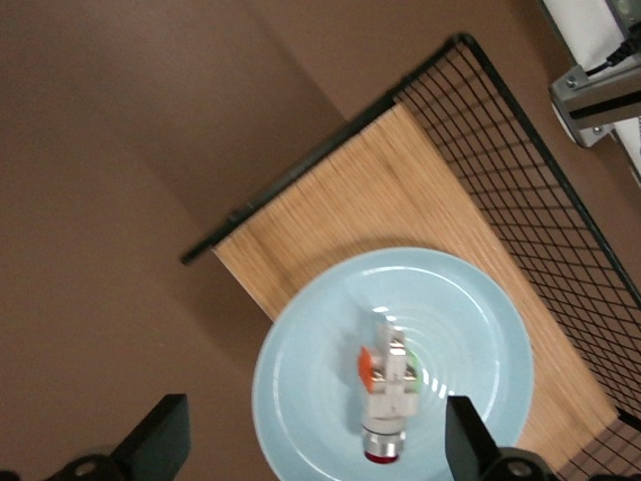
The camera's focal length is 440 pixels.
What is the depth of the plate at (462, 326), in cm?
27.8
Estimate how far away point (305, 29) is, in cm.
41.3
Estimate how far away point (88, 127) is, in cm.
38.9
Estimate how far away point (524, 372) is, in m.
0.294
